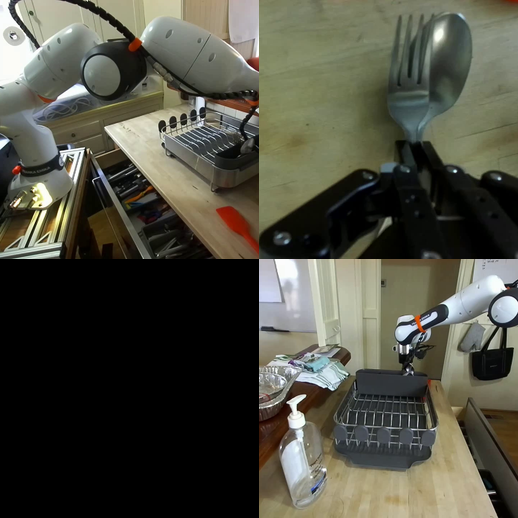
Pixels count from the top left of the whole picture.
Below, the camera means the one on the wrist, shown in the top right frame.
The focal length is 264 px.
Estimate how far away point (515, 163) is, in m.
0.194
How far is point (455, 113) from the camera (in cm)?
17.9
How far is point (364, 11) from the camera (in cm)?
15.6
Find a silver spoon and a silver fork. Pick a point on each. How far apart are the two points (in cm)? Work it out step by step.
Silver spoon: pixel (450, 61), depth ~ 14.4 cm
Silver fork: pixel (408, 102), depth ~ 15.1 cm
Gap across the image ~ 3.1 cm
Depth gap = 15.1 - 14.4 = 0.7 cm
Straight-line distance = sqrt(gap across the image**2 + depth gap**2) = sqrt(3.1**2 + 0.7**2) = 3.2 cm
